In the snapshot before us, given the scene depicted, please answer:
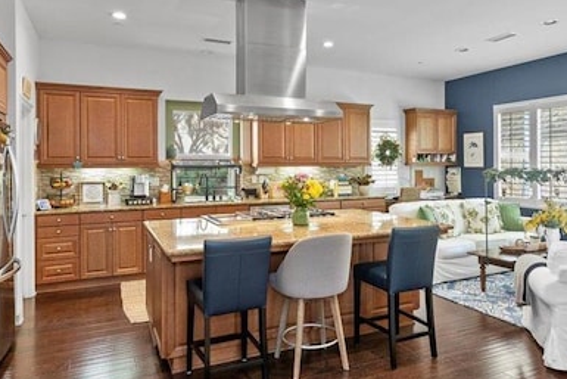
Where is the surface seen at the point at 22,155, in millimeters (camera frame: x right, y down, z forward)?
(-2586, -347, 4808)

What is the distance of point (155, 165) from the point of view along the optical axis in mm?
6288

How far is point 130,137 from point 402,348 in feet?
13.9

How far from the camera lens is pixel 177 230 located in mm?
3643

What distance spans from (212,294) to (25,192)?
3028mm

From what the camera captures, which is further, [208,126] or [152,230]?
[208,126]

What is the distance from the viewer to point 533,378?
306 centimetres

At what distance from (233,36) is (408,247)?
3.59 m

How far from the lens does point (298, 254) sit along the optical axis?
3032 millimetres

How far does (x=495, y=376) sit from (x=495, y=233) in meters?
3.42

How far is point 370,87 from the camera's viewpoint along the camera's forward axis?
783cm

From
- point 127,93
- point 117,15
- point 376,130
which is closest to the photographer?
point 117,15

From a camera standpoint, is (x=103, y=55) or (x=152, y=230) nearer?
(x=152, y=230)

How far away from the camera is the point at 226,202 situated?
6.19 meters

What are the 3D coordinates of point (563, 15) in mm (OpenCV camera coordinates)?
(2934, -1822, 4629)

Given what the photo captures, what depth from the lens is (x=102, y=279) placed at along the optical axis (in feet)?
18.8

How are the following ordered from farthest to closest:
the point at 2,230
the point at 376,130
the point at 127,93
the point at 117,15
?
1. the point at 376,130
2. the point at 127,93
3. the point at 117,15
4. the point at 2,230

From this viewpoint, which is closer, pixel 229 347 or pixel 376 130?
pixel 229 347

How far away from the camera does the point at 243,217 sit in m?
4.39

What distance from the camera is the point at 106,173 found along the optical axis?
6269mm

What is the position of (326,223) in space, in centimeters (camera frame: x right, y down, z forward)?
(38, 29, 401)

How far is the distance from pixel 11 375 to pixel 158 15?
3.48 metres

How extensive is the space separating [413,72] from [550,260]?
5155 millimetres
